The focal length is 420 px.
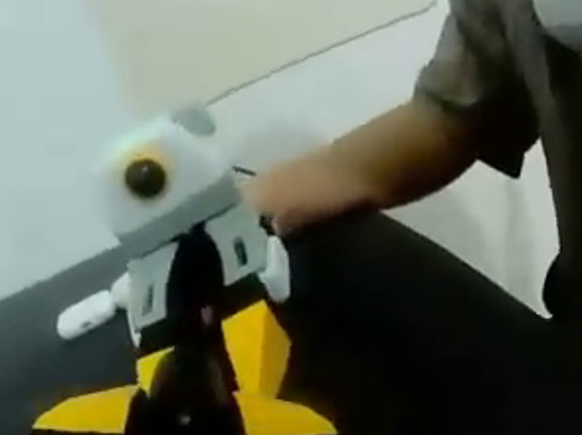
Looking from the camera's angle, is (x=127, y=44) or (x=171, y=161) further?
(x=127, y=44)

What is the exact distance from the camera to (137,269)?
0.772ft

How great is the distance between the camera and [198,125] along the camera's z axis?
0.233 metres

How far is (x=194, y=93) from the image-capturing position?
65.5 cm

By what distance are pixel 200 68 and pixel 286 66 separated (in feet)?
0.475

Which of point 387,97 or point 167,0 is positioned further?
point 387,97

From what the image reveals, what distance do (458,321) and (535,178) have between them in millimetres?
824

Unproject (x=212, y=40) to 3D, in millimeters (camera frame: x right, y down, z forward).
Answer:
(-119, -293, 643)

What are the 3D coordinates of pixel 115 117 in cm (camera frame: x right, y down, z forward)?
(-28.3, -16.6, 63.2)

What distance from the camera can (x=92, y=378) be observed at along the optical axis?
0.239m

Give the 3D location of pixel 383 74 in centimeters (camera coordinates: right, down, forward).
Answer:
(17.8, -25.5, 72.8)

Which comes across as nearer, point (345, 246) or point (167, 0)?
point (345, 246)

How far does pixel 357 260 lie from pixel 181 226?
0.372 ft

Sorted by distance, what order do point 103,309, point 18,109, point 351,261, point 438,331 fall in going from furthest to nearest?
point 18,109, point 103,309, point 351,261, point 438,331

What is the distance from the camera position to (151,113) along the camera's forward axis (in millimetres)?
645

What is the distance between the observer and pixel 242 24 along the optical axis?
64.8 cm

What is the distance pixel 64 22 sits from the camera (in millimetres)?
572

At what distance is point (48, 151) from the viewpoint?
2.015 feet

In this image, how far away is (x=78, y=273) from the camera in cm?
57.1

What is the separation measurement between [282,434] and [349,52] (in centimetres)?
71.3

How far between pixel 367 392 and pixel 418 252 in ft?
0.361

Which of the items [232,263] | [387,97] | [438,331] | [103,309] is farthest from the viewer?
[387,97]

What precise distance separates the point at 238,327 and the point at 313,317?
0.225 feet
